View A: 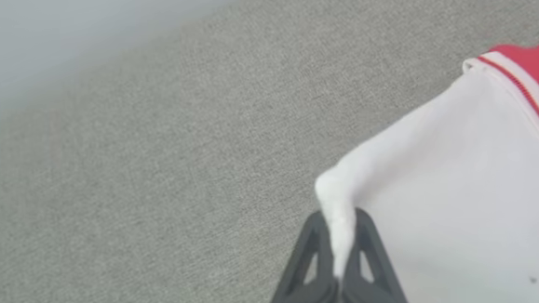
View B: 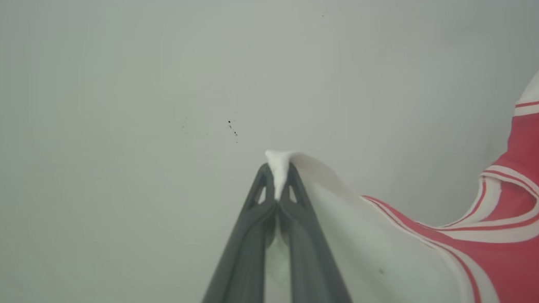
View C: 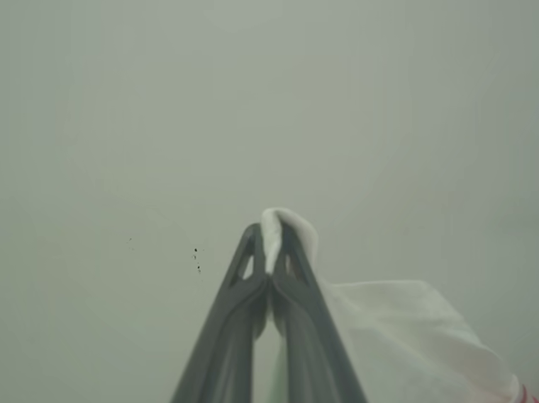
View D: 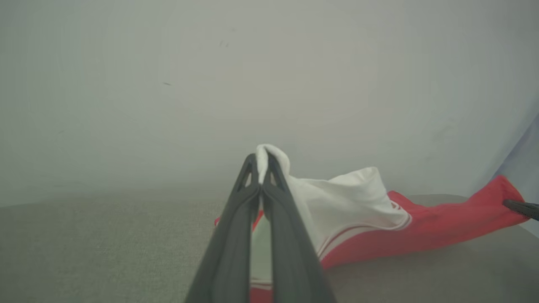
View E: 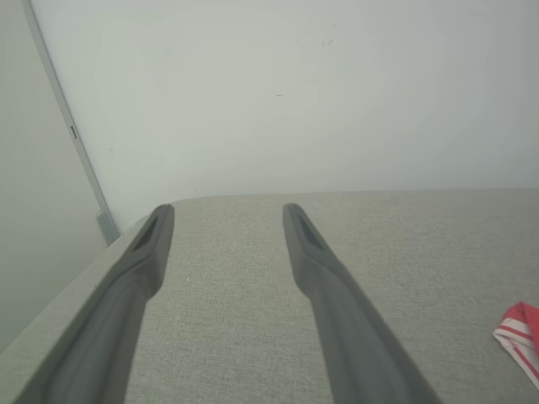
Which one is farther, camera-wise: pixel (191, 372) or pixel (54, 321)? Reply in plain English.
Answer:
My answer is pixel (54, 321).
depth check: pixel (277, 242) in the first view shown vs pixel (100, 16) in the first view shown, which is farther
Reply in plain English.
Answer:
Pixel (100, 16) in the first view shown, it's more distant.
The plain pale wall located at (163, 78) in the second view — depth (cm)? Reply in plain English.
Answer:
About 53 cm from the camera.
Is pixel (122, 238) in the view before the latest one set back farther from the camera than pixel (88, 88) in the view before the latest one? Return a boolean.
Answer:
False
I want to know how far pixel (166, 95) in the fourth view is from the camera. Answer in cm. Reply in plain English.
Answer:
Estimated at 45 cm.
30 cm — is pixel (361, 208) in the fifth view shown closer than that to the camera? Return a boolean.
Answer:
False
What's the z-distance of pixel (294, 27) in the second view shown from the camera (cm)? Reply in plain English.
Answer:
56 cm or so.
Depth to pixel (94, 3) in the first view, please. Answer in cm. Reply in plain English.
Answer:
Somewhere near 52 cm.
